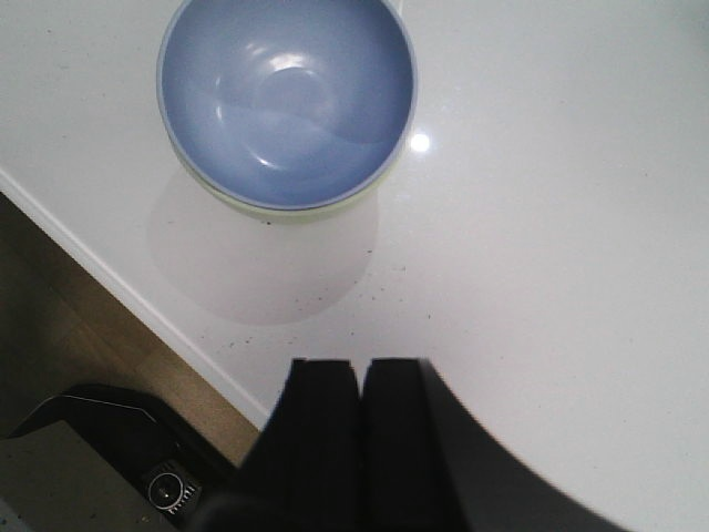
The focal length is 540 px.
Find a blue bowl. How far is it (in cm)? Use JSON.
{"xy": [286, 96], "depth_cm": 34.1}
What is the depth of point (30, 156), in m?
0.343
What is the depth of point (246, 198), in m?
0.283
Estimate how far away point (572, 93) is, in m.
0.386
